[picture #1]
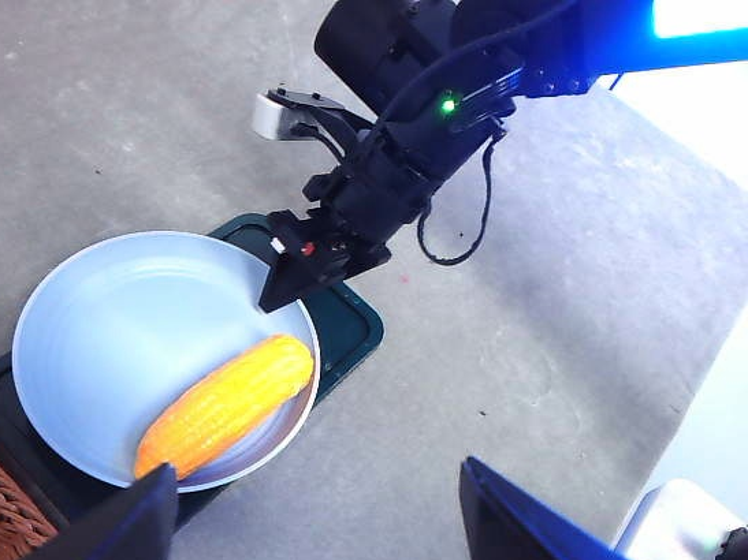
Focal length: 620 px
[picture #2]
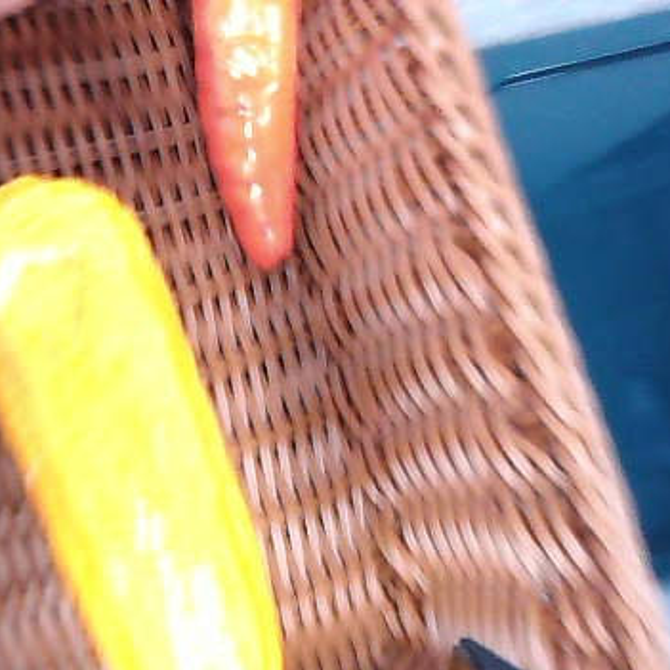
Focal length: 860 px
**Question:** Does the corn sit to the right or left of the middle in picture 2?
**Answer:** left

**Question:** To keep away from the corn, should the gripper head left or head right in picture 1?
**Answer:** right

